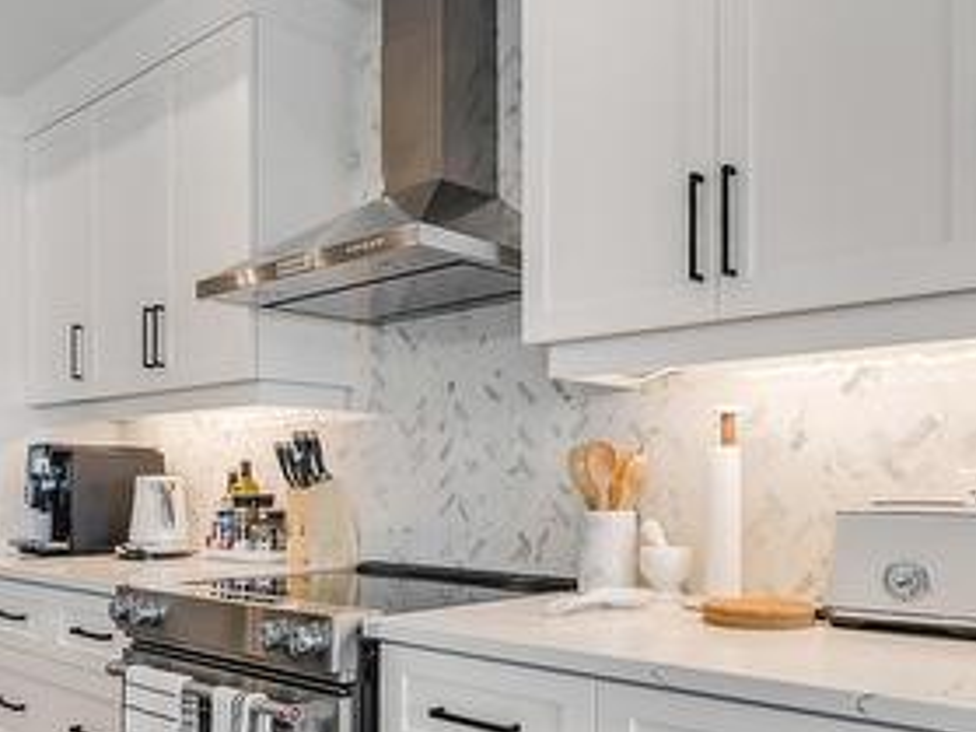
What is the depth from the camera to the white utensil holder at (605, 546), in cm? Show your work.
Opposite edges: (608, 510), (608, 589)
True size parallel to the image plane ≈ 15.6 cm
Size in the image = 589 - 510 = 79 px
Focal length ≈ 940 px
Distance = focal length · true size / size in the image = 940 · 15.6 / 79 = 185.6 cm
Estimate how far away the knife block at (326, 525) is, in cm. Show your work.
Opposite edges: (321, 481), (321, 571)
True size parallel to the image plane ≈ 24.8 cm
Size in the image = 571 - 481 = 90 px
Distance = focal length · true size / size in the image = 940 · 24.8 / 90 = 259.0 cm
